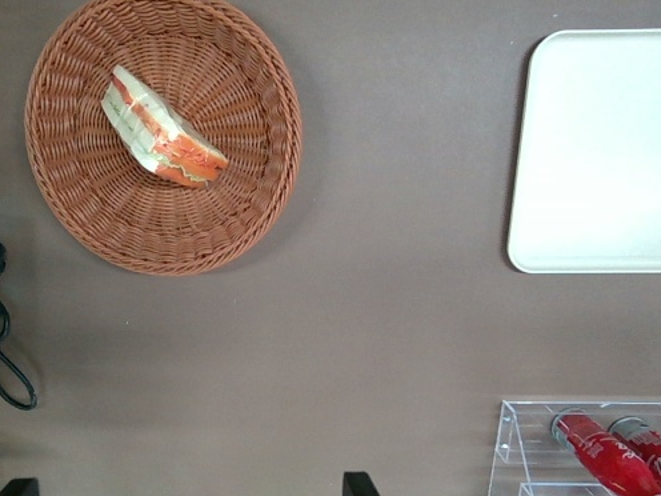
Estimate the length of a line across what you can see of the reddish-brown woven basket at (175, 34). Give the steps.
Actual span ≈ 28.8 cm
Opposite edges: (25, 129), (300, 129)
Span in the image = 300 - 25 = 275 px
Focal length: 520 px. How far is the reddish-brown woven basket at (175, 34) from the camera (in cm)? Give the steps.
Distance = focal length · actual span / span in the image = 520 · 28.8 / 275 = 54.5 cm
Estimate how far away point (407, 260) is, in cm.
62.7
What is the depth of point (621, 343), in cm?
65.1
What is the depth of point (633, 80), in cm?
56.5
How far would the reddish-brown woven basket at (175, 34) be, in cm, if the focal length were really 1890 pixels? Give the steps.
Distance = focal length · actual span / span in the image = 1890 · 28.8 / 275 = 197.9 cm
